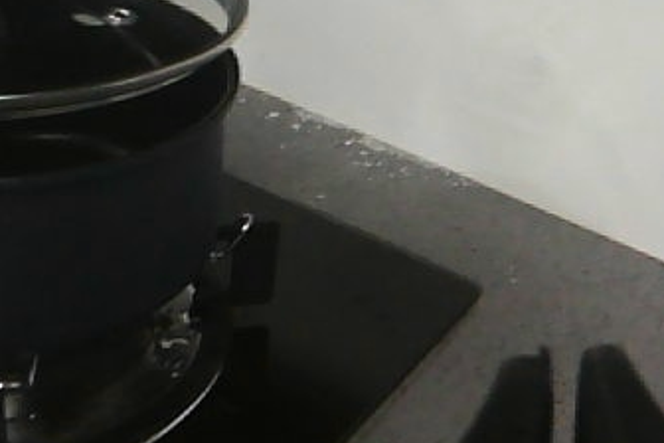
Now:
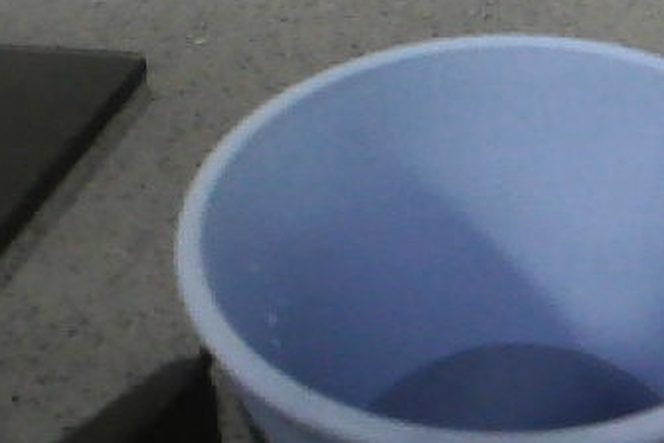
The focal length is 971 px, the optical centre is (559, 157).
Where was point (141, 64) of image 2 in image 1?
[479, 290]
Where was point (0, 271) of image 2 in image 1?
[381, 413]
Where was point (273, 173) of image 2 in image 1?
out of view
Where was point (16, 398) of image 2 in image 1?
out of view
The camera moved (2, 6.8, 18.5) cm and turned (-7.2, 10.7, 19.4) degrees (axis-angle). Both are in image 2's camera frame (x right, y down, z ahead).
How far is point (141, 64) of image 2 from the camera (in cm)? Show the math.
In image 1: (479, 290)
Lens distortion: small
Without the rotation = (479, 290) rotated by (7.2, -10.7, -19.4) degrees = (326, 221)
Shift in x = 326 - 141 = 185 px
Pixels from centre = 326 - 559 = -233 px
Depth = (focal length * move right - pixels from centre * move ahead) / shift = (971 * 2 - (-233) * 18.5) / 185 = (1942 - (-4310.5)) / 185 = 6252.5 / 185 = 33.8 cm
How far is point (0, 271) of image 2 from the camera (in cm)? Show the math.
In image 1: (381, 413)
Lens distortion: too large to triangulate
Depth: about 26.4 cm
